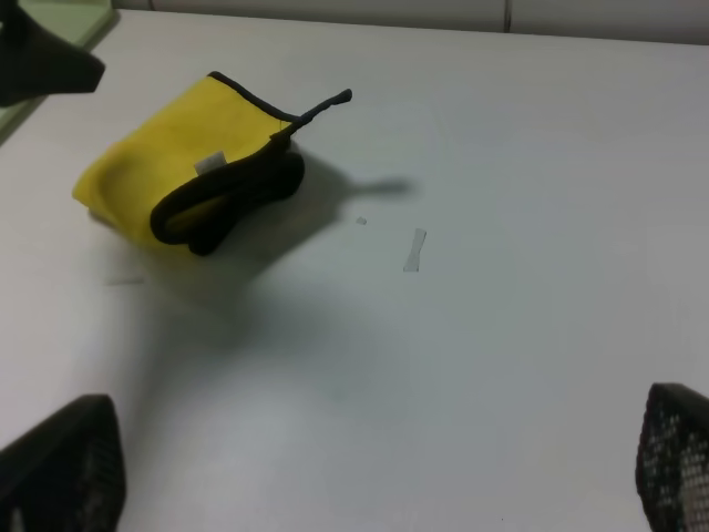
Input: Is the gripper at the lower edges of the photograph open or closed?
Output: Open
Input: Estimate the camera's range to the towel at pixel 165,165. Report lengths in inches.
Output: around 17.9 inches
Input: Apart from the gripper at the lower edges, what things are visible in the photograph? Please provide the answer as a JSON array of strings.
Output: ["folded yellow cloth with black edging", "tabletop", "small pieces of clear tape", "pale green object at the upper left", "dark object at the upper left edge", "grey panels in the background"]
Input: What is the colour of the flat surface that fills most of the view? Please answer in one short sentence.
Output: The surface is white.
